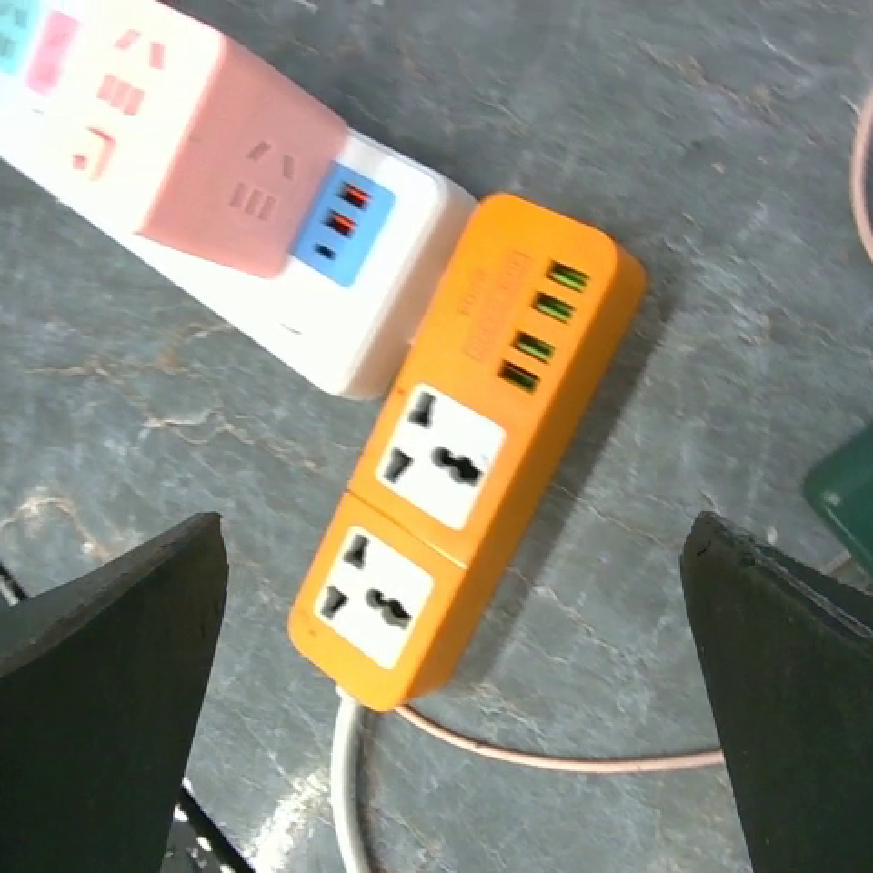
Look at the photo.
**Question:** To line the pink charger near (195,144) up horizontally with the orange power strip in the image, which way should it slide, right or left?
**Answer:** right

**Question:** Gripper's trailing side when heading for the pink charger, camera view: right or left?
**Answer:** right

